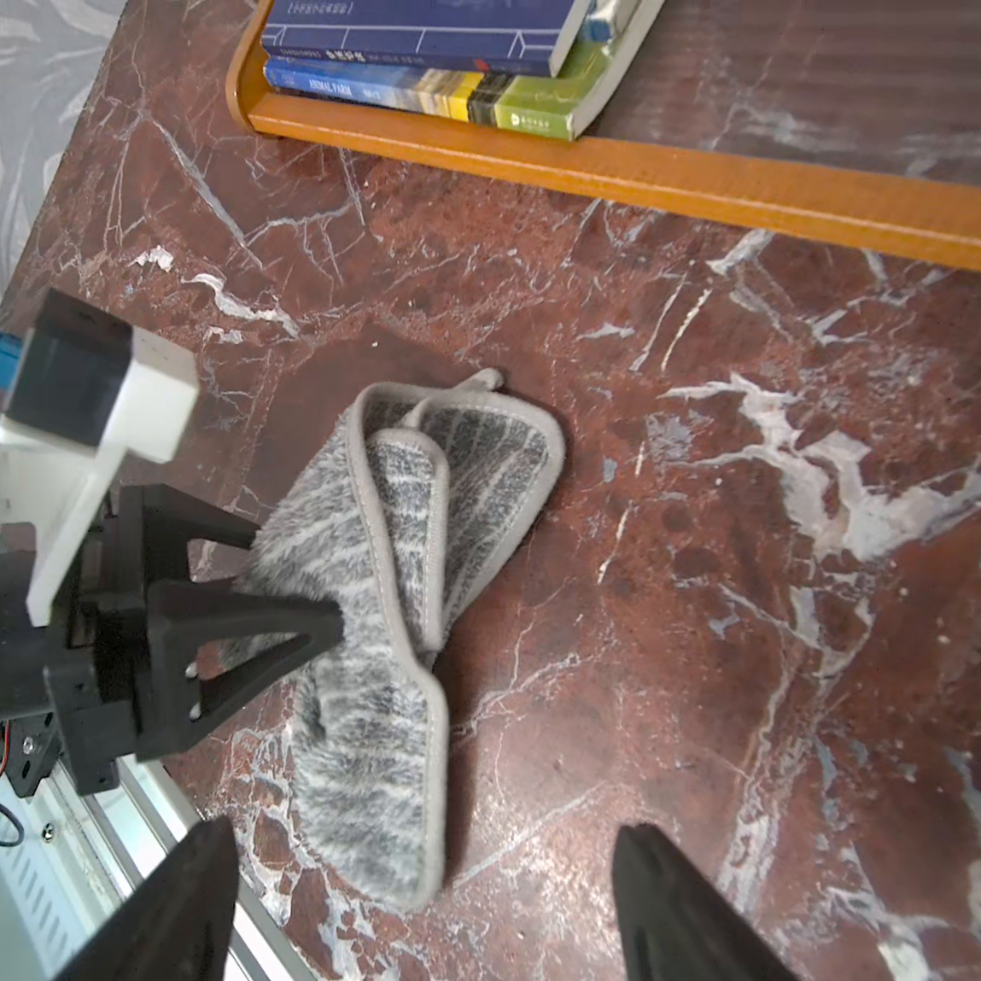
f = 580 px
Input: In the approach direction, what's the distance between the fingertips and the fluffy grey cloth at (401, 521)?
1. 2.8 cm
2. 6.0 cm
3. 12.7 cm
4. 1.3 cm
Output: 3.
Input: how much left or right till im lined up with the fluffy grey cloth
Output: Left by 0.9 cm
